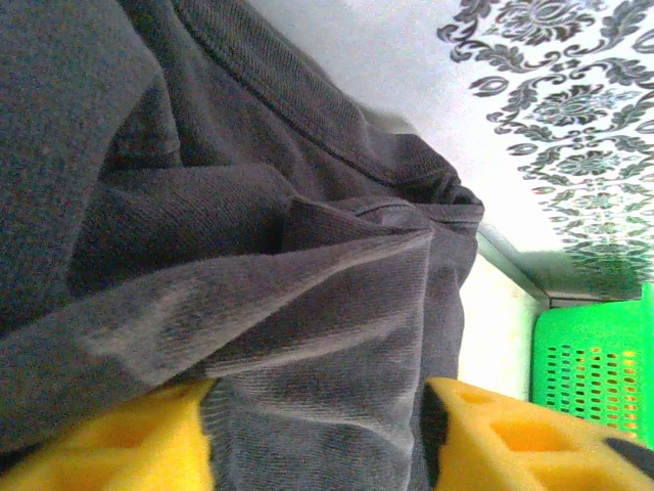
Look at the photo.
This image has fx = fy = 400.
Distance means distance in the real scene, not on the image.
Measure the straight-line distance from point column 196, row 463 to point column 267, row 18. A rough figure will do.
14 centimeters
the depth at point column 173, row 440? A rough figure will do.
7 centimeters
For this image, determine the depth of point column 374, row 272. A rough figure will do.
10 centimeters
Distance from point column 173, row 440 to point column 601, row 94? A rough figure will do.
19 centimeters
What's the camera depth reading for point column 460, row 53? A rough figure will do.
15 centimeters
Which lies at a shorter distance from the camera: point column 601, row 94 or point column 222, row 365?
point column 222, row 365
